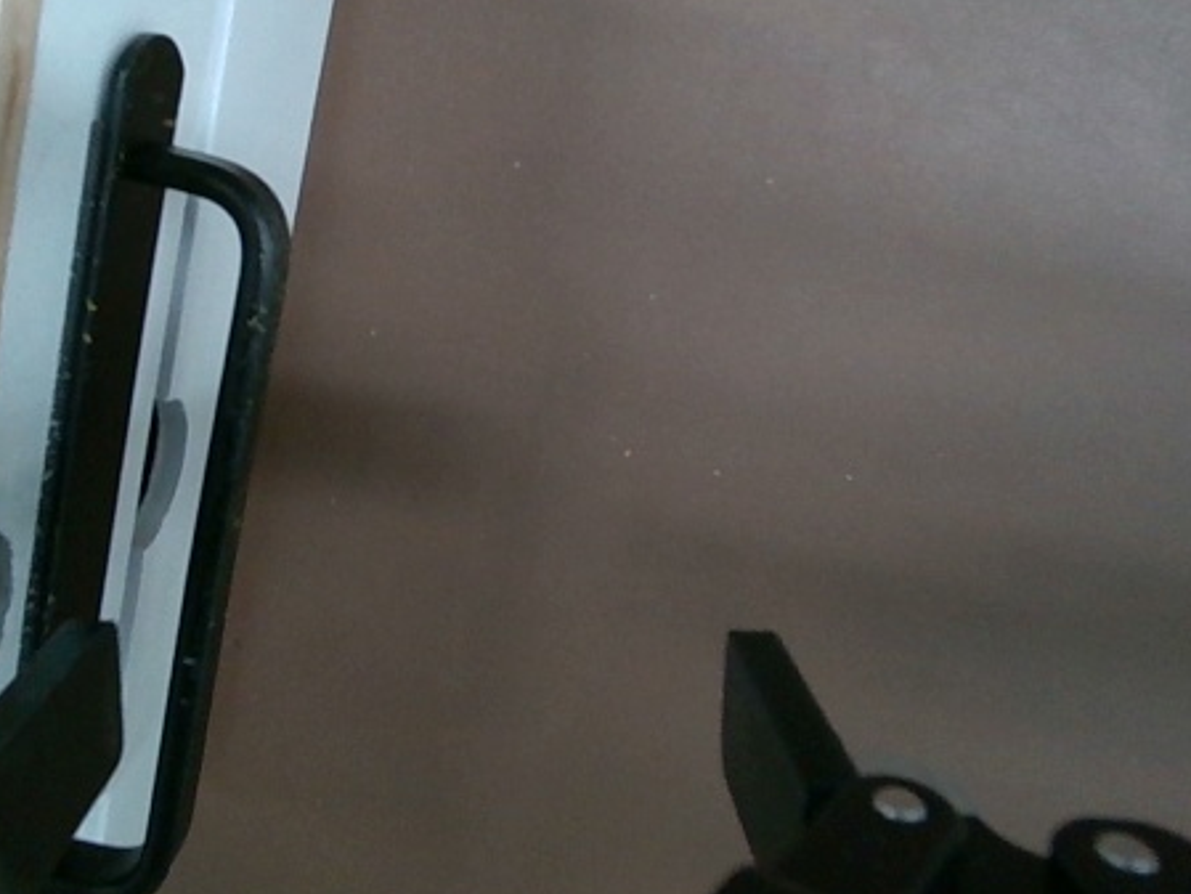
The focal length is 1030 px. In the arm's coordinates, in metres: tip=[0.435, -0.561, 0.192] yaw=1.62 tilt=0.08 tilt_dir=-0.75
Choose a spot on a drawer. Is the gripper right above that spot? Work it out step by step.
Drawer: at (202, 1)
Spot straight below the gripper: (492, 394)
Error right in the picture ≈ -0.053 m
Error up in the picture ≈ 0.119 m
Picture right, in the arm's axes = (cos(yaw), sin(yaw)) = (cos(1.62), sin(1.62)) = (-0.049, 0.999)
Picture up, in the arm's axes = (-sin(yaw), cos(yaw)) = (-0.999, -0.049)
Move = error right · picture right + error up · picture up = -0.053 · (-0.049, 0.999) + 0.119 · (-0.999, -0.049) = (-0.116, -0.059) m
Target = tip + move = (0.435, -0.561) + (-0.116, -0.059) = (0.319, -0.620) m
Length of the move = √((-0.116)² + (-0.059)²) = 0.130 m
Lined up (within 0.02 m)? 0.130 ≥ 0.02, so no
